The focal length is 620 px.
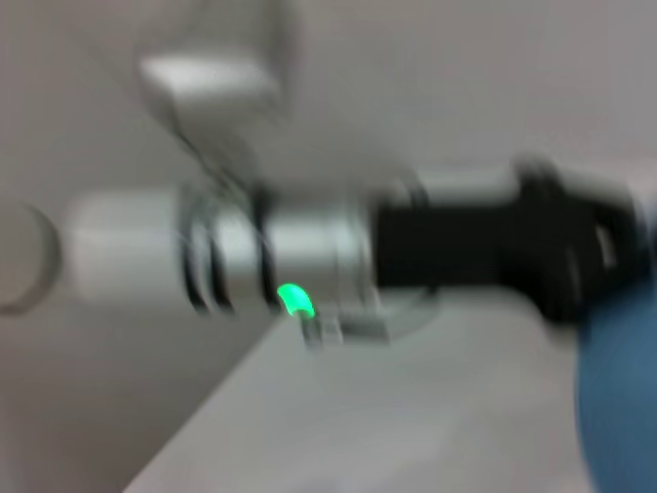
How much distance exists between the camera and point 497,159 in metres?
0.662

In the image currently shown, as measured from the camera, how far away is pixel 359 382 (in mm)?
558

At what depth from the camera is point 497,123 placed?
24.30 inches

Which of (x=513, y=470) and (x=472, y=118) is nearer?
(x=513, y=470)

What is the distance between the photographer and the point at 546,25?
49.5cm

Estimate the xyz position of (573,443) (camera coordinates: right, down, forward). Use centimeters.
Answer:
(14.4, 11.9, 38.1)

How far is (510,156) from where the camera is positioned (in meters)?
0.646

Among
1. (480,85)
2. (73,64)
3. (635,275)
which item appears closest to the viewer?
(635,275)

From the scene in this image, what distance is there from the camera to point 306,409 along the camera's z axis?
582 millimetres

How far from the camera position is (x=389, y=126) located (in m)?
0.728

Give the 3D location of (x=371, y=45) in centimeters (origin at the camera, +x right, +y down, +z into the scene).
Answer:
(3.6, -20.6, 63.7)

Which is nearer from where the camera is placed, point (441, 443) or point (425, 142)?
point (441, 443)

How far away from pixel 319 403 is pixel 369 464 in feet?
0.348

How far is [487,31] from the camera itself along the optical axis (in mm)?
536

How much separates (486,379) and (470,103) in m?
0.289

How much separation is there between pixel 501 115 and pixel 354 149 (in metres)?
0.241

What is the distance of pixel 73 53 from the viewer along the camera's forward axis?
33.93 inches

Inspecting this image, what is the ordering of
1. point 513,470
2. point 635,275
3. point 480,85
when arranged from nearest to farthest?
point 635,275 < point 513,470 < point 480,85

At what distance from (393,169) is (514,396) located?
41.5 centimetres

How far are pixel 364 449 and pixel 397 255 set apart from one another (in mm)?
263

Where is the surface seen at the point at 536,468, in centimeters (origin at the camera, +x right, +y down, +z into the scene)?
(12.3, 13.6, 38.5)

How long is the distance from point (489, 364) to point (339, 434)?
14.5 centimetres
